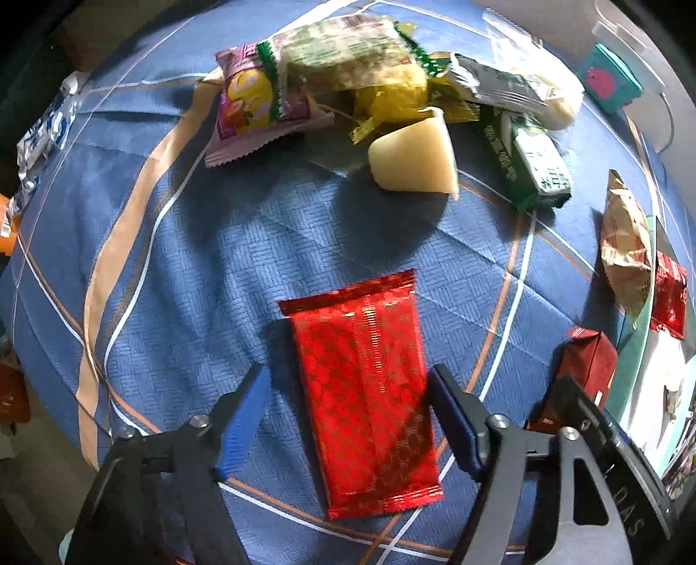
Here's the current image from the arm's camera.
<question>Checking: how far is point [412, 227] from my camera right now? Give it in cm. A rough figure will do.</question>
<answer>Roughly 15 centimetres from the viewpoint.</answer>
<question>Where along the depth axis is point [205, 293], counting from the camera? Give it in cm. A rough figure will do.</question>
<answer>Around 14 centimetres.</answer>
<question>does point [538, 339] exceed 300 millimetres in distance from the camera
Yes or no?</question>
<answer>No.</answer>
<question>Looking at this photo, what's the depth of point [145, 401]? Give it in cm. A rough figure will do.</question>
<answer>It's roughly 13 centimetres from the lens.</answer>
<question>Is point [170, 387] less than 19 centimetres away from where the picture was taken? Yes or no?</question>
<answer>Yes.</answer>
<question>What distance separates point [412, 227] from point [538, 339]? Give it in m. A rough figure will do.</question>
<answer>Just about 0.12 metres.</answer>
